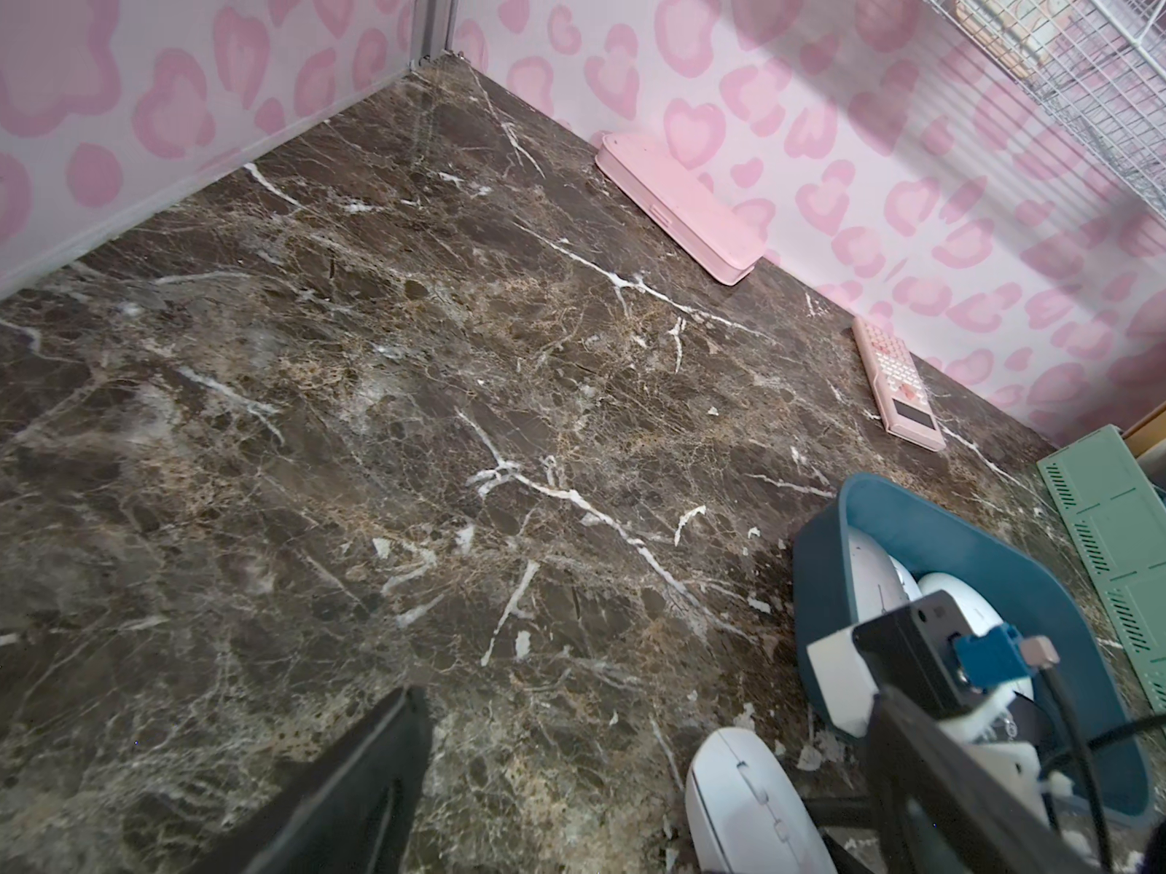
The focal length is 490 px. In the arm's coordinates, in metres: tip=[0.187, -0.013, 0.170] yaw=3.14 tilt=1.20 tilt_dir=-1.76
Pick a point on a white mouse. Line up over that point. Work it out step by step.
White mouse: at (754, 829)
Spot straight below the gripper: (476, 796)
Offset right in the picture ~ 0.112 m
Offset up in the picture ~ -0.011 m
Picture right, in the arm's axes = (cos(yaw), sin(yaw)) = (cos(3.14), sin(3.14)) = (-1.000, 0.002)
Picture up, in the arm's axes = (-sin(yaw), cos(yaw)) = (-0.002, -1.000)
Move = offset right * picture right + offset up * picture up = 0.112 * (-1.000, 0.002) + (-0.011) * (-0.002, -1.000) = (-0.112, 0.011) m
Target = tip + move = (0.187, -0.013) + (-0.112, 0.011) = (0.075, -0.002) m
Length of the move = sqrt((-0.112)**2 + 0.011**2) = 0.113 m
Lined up before moving (within 0.02 m)? 0.113 >= 0.02, so no
